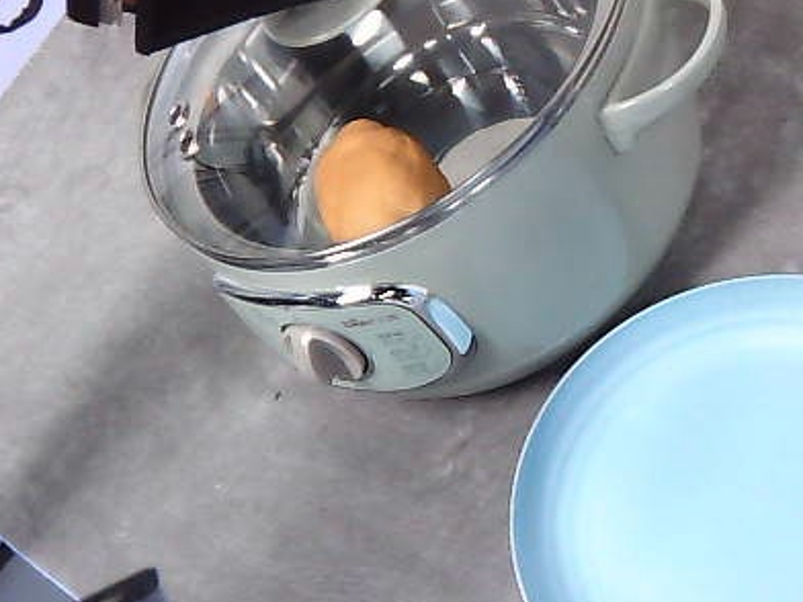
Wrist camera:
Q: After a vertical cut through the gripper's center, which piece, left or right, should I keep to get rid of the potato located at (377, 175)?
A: Right
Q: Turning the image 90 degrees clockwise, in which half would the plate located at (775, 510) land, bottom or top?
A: Bottom
